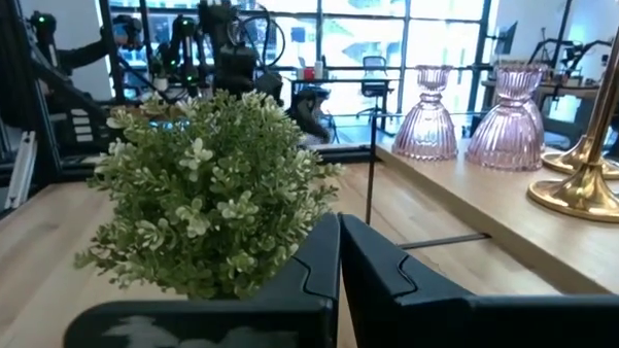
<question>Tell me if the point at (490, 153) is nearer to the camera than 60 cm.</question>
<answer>Yes</answer>
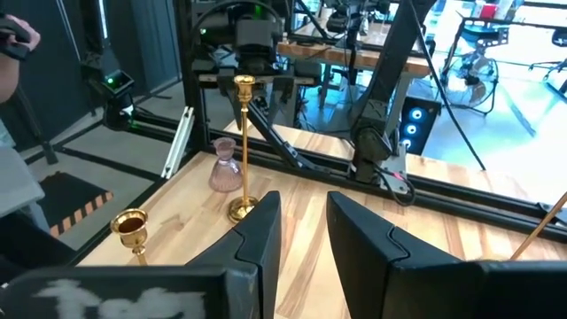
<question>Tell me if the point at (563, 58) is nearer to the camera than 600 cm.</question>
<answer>Yes</answer>
